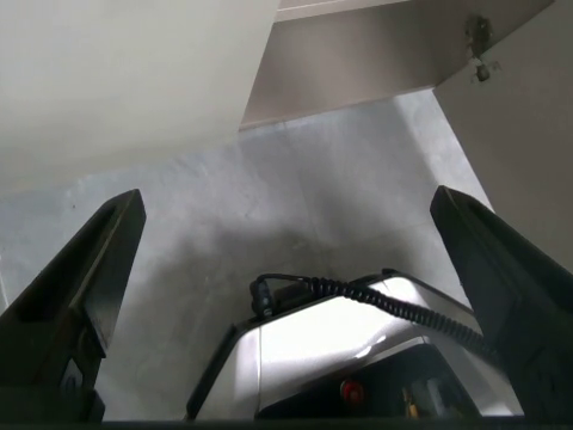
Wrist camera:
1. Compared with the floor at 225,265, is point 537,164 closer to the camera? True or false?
True.
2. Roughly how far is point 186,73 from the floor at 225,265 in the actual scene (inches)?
17.2 in.
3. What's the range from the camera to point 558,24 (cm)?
47.4 cm.
